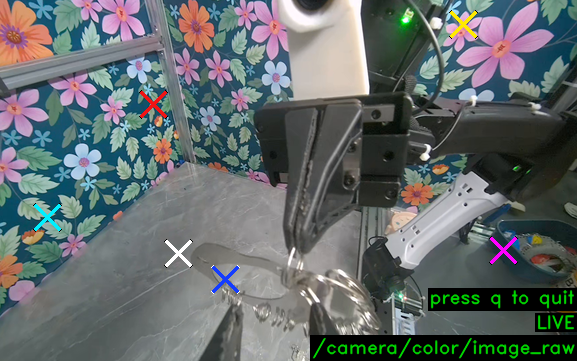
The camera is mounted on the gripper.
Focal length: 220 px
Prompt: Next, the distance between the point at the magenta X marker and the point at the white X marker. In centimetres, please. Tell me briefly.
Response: About 88.4 centimetres.

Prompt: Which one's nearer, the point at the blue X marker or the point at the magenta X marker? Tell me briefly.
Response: The closer one is the point at the blue X marker.

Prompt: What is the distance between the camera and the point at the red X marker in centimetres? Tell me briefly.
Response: Its depth is about 72.9 centimetres.

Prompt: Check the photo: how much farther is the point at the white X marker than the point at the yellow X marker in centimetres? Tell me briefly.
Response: 9.2 centimetres.

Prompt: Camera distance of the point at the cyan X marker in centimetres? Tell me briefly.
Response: I'd say 49.9 centimetres.

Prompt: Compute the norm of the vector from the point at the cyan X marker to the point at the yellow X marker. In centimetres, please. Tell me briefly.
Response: Somewhere around 101.7 centimetres.

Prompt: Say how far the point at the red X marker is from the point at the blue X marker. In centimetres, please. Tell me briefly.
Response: About 58.5 centimetres apart.

